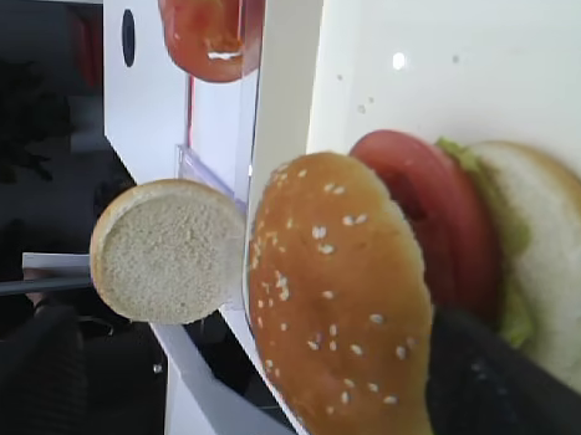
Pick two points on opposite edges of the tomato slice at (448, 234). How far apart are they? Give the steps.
Actual span ≈ 5.9 cm
Opposite edges: (388, 129), (496, 318)
Span in the image = √((496 − 388)² + (318 − 129)²) = 218 px
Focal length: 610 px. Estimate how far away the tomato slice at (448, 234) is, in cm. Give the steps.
Depth = focal length × actual span ÷ span in the image = 610 × 5.9 ÷ 218 = 16.5 cm
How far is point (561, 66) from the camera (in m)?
0.159
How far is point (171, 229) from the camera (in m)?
0.334
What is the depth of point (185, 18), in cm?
28.5
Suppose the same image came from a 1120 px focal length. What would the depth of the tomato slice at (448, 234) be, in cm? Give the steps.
Depth = focal length × actual span ÷ span in the image = 1120 × 5.9 ÷ 218 = 30.3 cm
